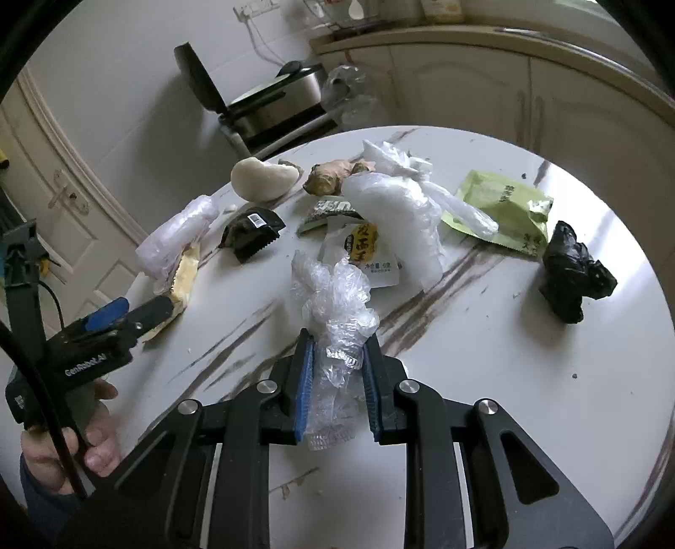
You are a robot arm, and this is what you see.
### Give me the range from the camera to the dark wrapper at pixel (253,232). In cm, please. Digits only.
20.5

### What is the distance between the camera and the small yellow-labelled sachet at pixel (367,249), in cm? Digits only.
16.7

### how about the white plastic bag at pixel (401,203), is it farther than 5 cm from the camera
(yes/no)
yes

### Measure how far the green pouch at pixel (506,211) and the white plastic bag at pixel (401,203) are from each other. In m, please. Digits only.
0.088

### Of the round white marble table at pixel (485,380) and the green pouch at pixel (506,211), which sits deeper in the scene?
green pouch

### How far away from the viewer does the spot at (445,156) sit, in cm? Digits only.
21.7

